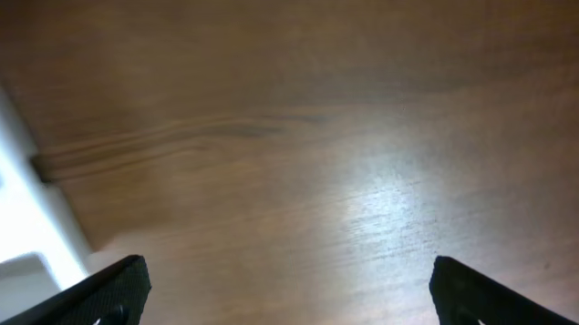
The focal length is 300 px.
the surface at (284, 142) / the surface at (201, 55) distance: 8.8 cm
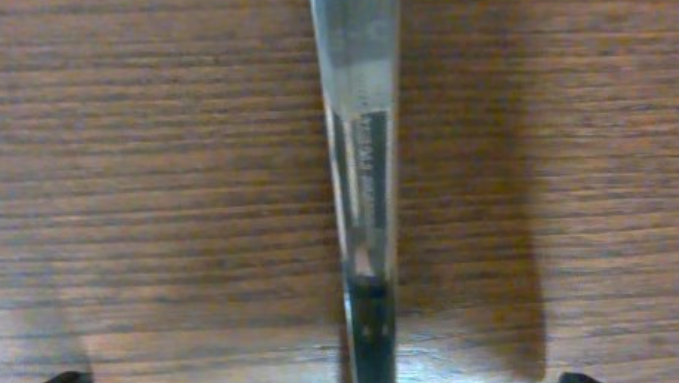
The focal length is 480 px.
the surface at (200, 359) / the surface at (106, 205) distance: 3.6 cm
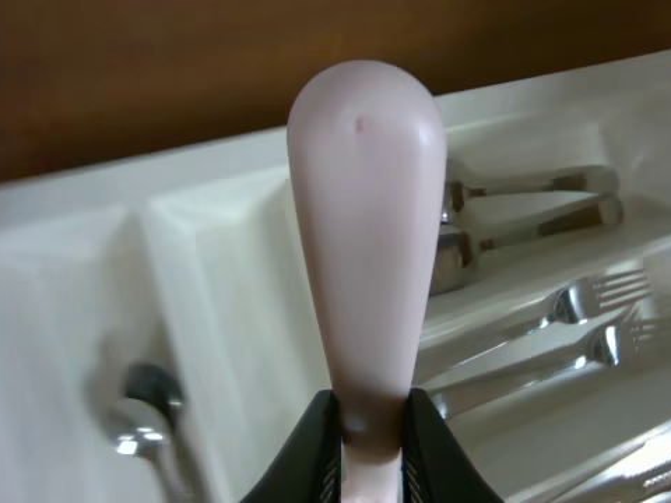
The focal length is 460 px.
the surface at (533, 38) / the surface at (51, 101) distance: 31.3 cm
